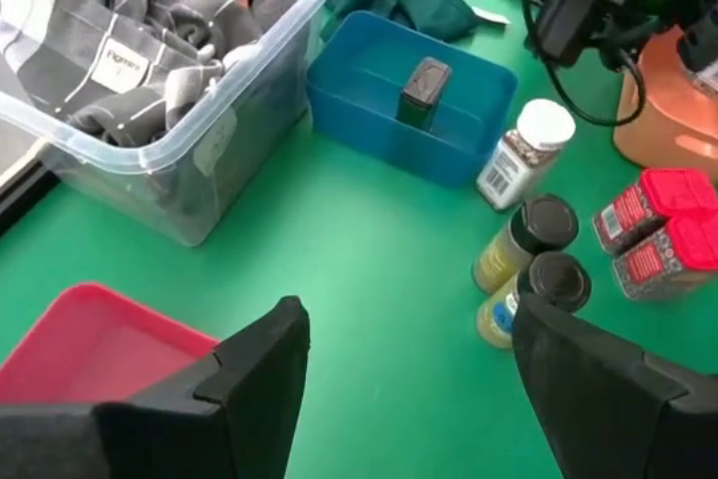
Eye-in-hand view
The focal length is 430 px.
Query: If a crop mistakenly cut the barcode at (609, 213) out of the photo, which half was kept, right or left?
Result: left
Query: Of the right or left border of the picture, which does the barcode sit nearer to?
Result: right
